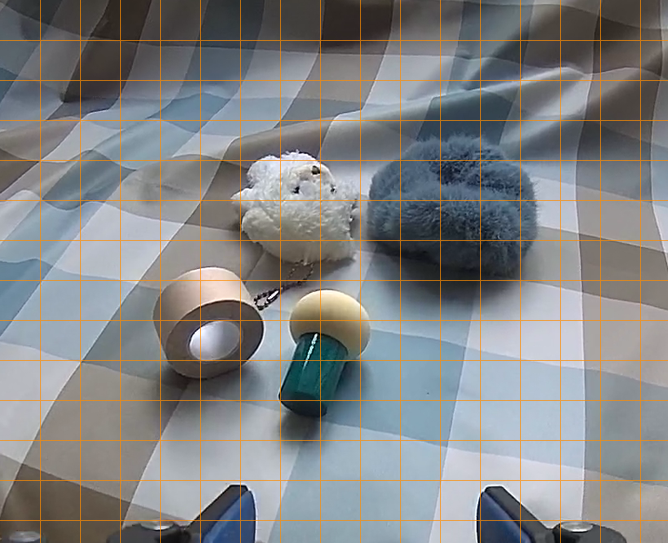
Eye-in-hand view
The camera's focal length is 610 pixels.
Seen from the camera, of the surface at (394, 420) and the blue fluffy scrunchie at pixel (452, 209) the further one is the blue fluffy scrunchie at pixel (452, 209).
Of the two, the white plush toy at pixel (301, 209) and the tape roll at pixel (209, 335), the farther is the white plush toy.
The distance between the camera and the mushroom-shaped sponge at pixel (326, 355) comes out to 26.4 cm.
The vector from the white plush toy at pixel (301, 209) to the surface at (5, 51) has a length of 43.9 cm.
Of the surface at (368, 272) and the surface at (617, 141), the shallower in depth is the surface at (368, 272).
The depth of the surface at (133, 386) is 27.8 cm.
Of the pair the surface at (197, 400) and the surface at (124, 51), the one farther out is the surface at (124, 51).
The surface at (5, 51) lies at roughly 54.0 cm from the camera.
